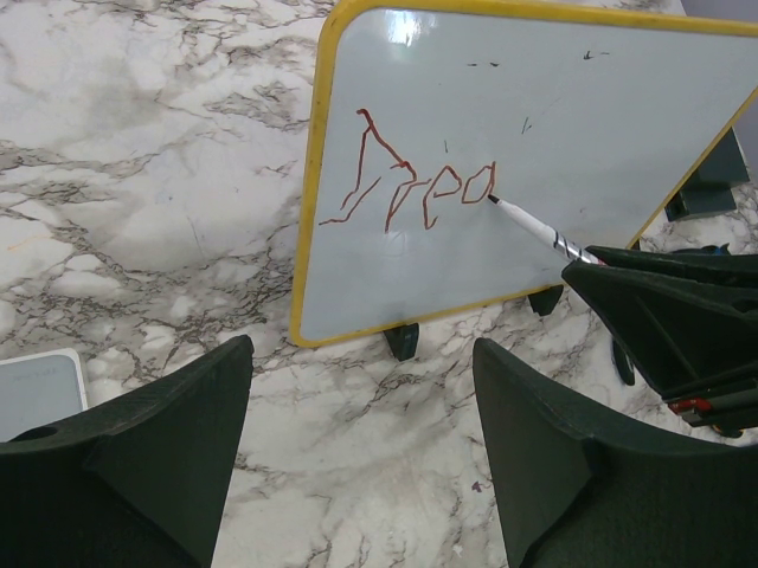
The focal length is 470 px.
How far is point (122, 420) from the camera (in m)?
0.082
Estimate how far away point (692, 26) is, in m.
0.212
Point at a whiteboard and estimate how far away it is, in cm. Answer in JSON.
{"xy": [577, 115], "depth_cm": 22.5}
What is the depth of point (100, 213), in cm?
28.7
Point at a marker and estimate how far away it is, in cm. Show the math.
Location: (543, 231)
Endpoints: (488, 196), (589, 263)
Span in pixels = √((589 − 488)² + (263 − 196)²) = 121 px
Actual span ≈ 6.5 cm
Depth = focal length × actual span ÷ span in pixels = 470 × 6.5 ÷ 121 = 25.2 cm
